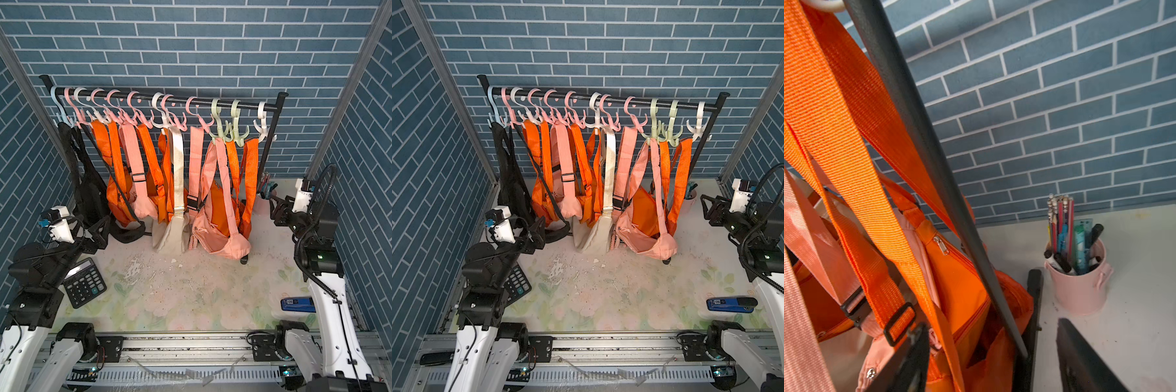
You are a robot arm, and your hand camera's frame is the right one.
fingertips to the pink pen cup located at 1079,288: 0.299 m
